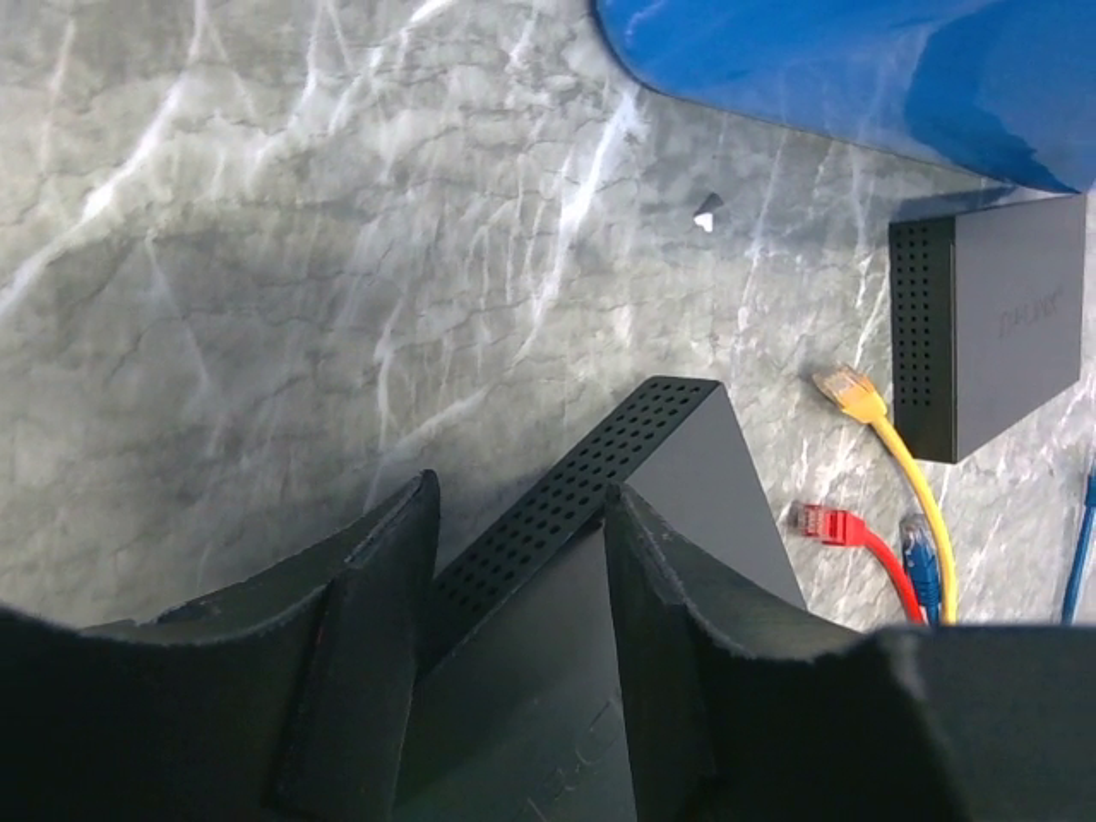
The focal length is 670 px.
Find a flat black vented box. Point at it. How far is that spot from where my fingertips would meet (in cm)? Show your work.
Where the fingertips would meet: at (518, 495), depth: about 14.9 cm
Flat black vented box: at (1002, 326), depth: about 28.7 cm
Forward = object depth - fingertip depth = 28.7 - 14.9 = 13.8 cm
Right of the fingertips: about 20.4 cm
Down from the fingertips: about -5.6 cm
Distance = sqrt(forward^2 + right^2 + down^2) = sqrt(13.8^2 + 20.4^2 + (-5.6)^2) = 25.3 cm
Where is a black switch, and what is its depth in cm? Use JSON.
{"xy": [685, 463], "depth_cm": 17.2}
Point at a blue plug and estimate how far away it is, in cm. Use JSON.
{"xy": [920, 552], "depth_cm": 30.2}
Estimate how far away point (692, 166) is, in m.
0.197
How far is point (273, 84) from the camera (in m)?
0.126
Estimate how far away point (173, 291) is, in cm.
11.9
